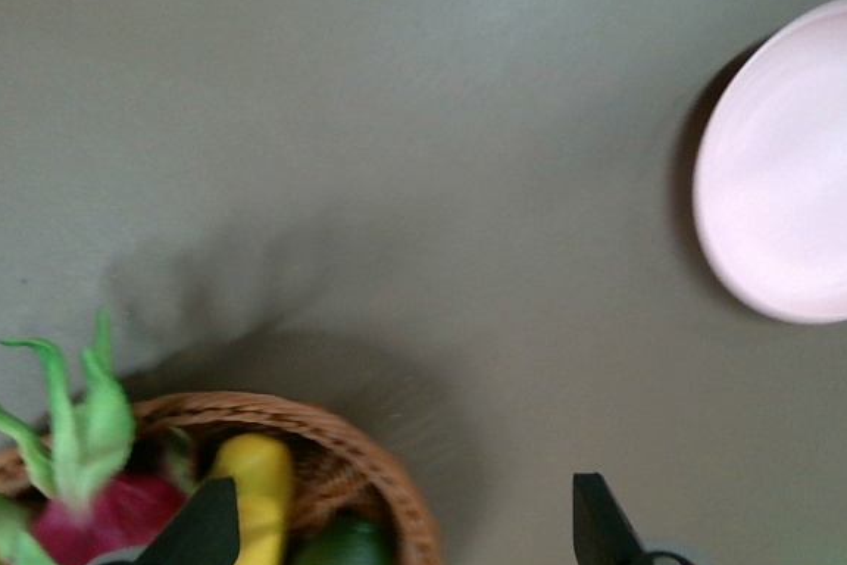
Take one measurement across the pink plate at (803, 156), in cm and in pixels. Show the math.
True size ~ 18.9 cm
Edge pixels: (802, 16), (802, 321)
Size in the image = 321 - 16 = 305 px
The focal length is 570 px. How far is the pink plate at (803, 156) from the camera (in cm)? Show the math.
Distance = focal length * true size / size in the image = 570 * 18.9 / 305 = 35.3 cm
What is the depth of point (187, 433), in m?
0.32
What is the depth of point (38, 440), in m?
0.28
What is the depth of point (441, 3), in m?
0.33
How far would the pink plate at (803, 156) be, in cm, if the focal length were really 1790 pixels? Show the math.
Distance = focal length * true size / size in the image = 1790 * 18.9 / 305 = 110.9 cm
